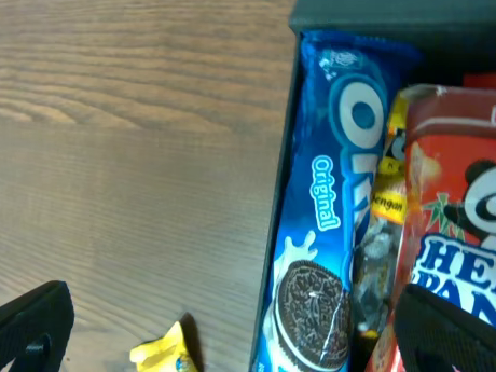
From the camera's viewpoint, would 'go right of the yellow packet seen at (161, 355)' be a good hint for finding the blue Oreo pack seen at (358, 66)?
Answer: Yes
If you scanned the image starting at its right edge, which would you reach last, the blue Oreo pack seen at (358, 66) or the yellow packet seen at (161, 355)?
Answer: The yellow packet
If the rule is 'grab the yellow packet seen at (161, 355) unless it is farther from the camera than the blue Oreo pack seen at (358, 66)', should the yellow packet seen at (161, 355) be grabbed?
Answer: No
